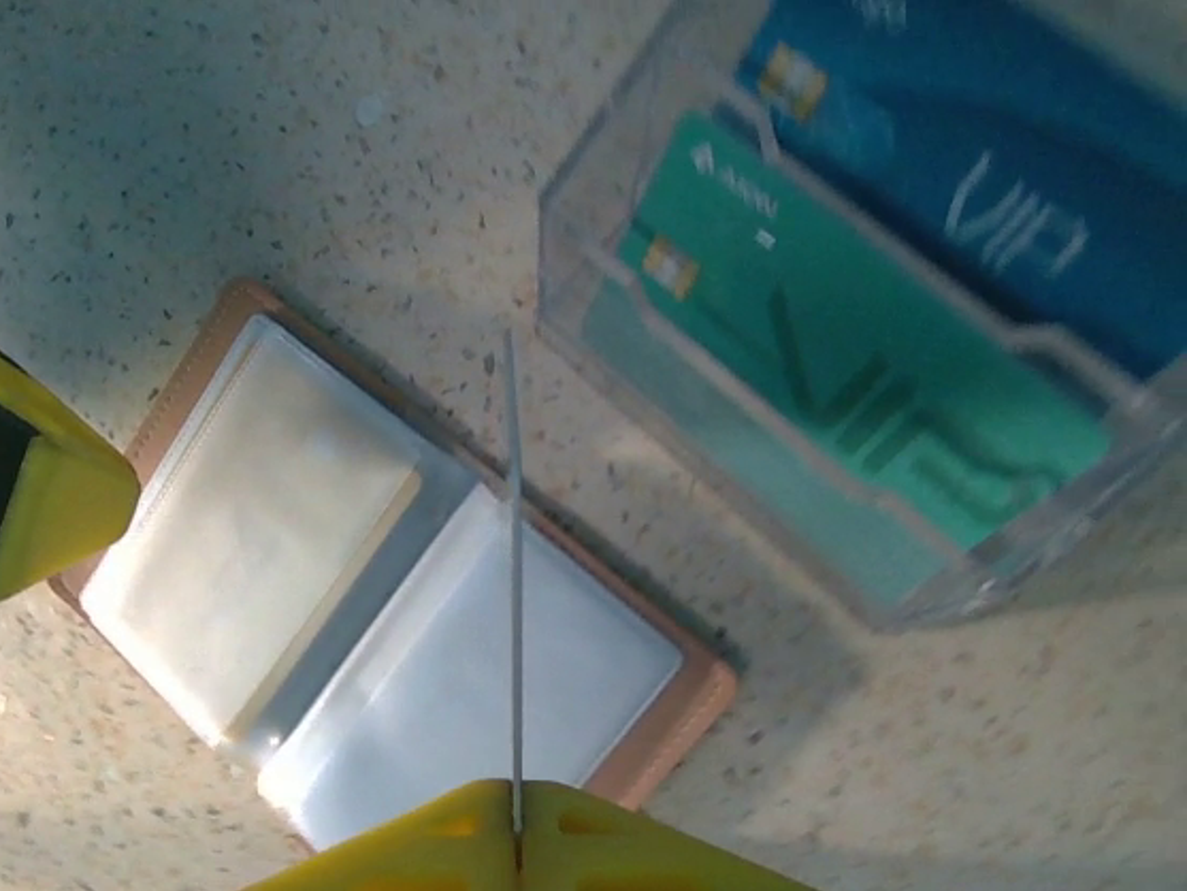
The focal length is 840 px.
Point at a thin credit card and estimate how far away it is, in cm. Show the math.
Location: (885, 378)
Opposite edges: (649, 190), (1042, 500)
Size in pixels = √((1042 − 649)² + (500 − 190)²) = 501 px
True size ≈ 8.6 cm
Depth = focal length × true size ÷ size in pixels = 840 × 8.6 ÷ 501 = 14.4 cm
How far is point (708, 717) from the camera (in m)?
0.179
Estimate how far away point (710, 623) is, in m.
0.186
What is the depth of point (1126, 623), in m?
0.163
